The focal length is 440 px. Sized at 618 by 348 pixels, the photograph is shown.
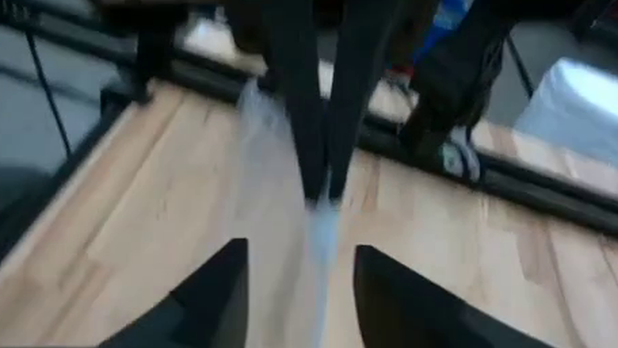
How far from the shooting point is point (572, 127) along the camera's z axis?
1647mm

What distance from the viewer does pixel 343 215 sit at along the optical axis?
1.624 feet

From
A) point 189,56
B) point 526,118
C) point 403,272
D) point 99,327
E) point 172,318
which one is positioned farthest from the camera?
point 526,118

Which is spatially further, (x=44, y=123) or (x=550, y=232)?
(x=44, y=123)

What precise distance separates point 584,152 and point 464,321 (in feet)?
6.15

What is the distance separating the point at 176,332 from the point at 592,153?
191.9 centimetres

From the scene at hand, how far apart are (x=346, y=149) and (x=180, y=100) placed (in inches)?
18.31

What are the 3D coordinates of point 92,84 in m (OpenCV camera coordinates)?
(-0.919, -0.382, 1.786)

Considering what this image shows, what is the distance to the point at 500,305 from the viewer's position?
1.558ft

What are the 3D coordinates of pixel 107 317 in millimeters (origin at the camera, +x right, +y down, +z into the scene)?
(-161, 115, 332)

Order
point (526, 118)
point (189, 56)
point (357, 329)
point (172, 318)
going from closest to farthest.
point (172, 318), point (357, 329), point (189, 56), point (526, 118)

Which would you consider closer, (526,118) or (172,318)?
(172,318)

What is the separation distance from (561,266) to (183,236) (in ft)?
1.46

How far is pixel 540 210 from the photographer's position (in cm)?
60.9

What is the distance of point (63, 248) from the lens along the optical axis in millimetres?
360

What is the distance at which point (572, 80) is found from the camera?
1654 mm

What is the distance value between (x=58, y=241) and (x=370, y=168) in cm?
36.7

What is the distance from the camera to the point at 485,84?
51.4 centimetres

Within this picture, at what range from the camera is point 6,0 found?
0.54m

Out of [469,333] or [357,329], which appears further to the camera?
[357,329]

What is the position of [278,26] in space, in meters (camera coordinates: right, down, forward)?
(-0.009, -0.044, 0.132)

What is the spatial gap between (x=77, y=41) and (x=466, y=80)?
48.1 cm

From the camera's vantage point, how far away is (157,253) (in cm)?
38.6
